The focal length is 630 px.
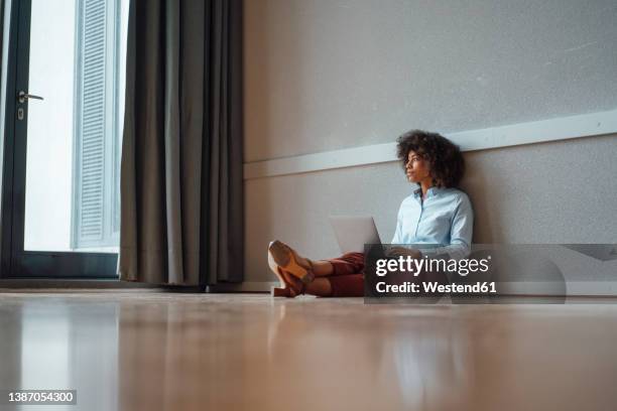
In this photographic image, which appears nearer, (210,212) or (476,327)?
(476,327)

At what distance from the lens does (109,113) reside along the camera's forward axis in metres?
3.69

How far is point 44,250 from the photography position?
11.1ft

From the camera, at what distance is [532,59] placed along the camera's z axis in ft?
9.30

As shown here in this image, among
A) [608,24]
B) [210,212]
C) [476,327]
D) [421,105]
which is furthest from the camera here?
[210,212]

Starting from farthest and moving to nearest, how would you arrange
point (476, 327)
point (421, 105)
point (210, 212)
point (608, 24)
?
1. point (210, 212)
2. point (421, 105)
3. point (608, 24)
4. point (476, 327)

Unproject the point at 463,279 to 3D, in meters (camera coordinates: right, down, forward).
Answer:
(0.57, 0.27, 2.33)

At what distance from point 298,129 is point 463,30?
3.64 feet

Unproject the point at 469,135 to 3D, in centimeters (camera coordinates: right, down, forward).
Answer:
(76, -33, 298)

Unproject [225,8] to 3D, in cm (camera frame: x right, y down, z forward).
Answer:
(-52, -124, 397)

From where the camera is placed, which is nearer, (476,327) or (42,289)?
(476,327)

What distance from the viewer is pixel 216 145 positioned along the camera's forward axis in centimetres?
383

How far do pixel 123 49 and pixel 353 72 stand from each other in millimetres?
1404

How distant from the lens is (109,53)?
12.2 feet

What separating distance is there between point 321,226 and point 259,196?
0.54 meters

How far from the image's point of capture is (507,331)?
1.28 feet

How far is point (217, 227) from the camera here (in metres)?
3.81

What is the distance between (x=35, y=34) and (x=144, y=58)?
1.90ft

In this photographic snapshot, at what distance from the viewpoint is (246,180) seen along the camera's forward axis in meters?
3.99

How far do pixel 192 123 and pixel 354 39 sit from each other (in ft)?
3.48

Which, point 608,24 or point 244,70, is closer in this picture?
point 608,24

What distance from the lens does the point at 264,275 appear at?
3812 mm

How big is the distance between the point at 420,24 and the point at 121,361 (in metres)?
3.24
